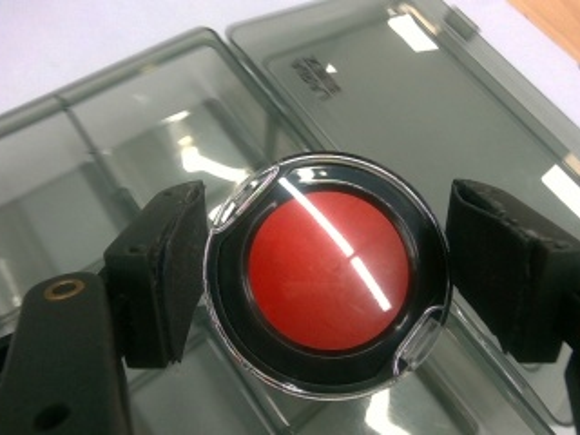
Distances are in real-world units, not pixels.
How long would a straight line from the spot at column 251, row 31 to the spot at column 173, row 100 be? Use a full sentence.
The spot at column 251, row 31 and the spot at column 173, row 100 sit about 62 mm from each other.
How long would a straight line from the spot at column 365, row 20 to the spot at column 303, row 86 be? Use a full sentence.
The spot at column 365, row 20 and the spot at column 303, row 86 sit about 63 mm from each other.
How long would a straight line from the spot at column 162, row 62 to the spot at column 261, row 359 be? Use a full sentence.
The spot at column 162, row 62 and the spot at column 261, row 359 sit about 175 mm from each other.
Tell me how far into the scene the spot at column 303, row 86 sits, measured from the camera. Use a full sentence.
The spot at column 303, row 86 is at a depth of 206 mm.
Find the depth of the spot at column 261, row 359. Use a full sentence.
The camera is separated from the spot at column 261, row 359 by 84 mm.
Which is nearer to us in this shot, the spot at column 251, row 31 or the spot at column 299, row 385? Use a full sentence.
Between the spot at column 251, row 31 and the spot at column 299, row 385, the one closer to the camera is the spot at column 299, row 385.
